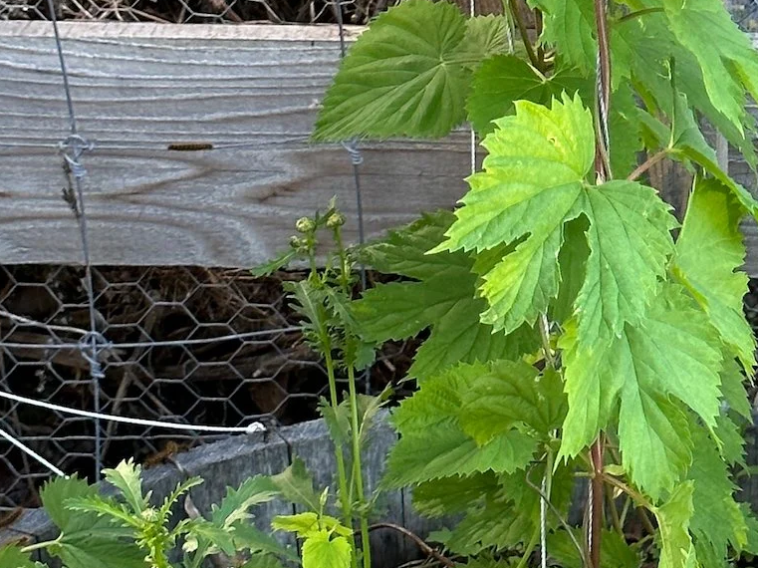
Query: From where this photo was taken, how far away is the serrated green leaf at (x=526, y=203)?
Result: Close to 120.3 cm.
